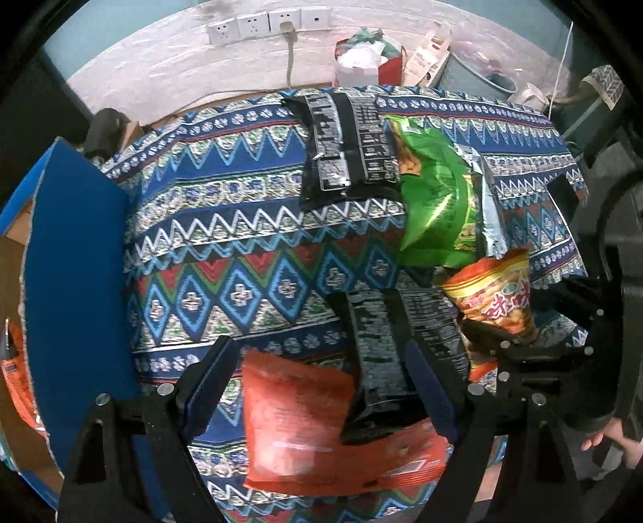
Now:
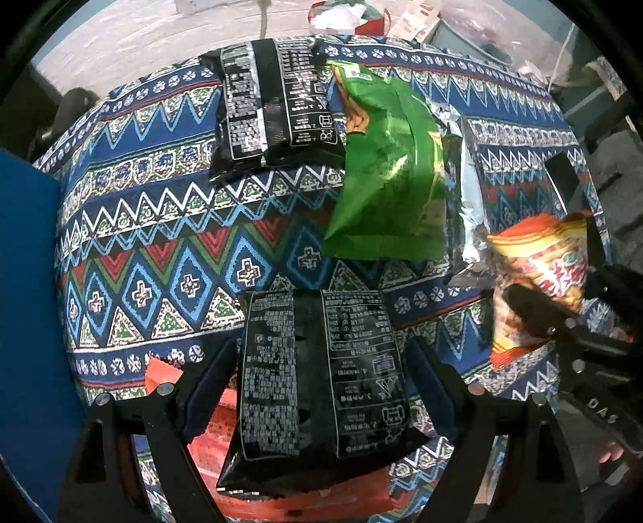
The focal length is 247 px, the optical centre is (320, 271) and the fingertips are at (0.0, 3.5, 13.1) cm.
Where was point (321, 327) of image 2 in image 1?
[403, 311]
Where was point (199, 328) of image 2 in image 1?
[295, 323]
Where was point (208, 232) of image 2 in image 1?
[301, 247]
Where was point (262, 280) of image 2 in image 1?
[347, 284]
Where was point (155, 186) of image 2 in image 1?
[249, 206]
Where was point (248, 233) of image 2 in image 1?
[333, 248]
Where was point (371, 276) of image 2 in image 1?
[425, 281]
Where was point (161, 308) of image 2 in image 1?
[260, 307]
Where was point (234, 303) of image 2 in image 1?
[325, 303]
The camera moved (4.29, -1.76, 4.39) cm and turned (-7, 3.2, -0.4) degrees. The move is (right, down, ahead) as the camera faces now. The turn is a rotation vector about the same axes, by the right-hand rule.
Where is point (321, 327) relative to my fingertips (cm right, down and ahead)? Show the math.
In image 1: (403, 311)
Lens distortion: too large to triangulate
Depth ~ 10.6 cm
Right of the camera = (x - centre x) * depth / focal length = (321 - 320) * 10.6 / 247 = 0.0 cm
Down from the camera = (y - centre y) * depth / focal length = (327 - 271) * 10.6 / 247 = 2.4 cm
Offset = (right, down, depth) - fingertips = (0.0, 2.4, 10.6) - (0.0, 3.5, 13.1) = (0.0, -1.1, -2.5) cm
Between the fingers? maybe
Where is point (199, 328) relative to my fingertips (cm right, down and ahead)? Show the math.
In image 1: (295, 323)
Lens distortion: too large to triangulate
Depth ~ 12.8 cm
Right of the camera ~ -7.0 cm
Down from the camera ~ 3.3 cm
Offset = (right, down, depth) - fingertips = (-7.0, 3.3, 12.8) - (0.0, 3.5, 13.1) = (-7.0, -0.2, -0.3) cm
Between the fingers? no
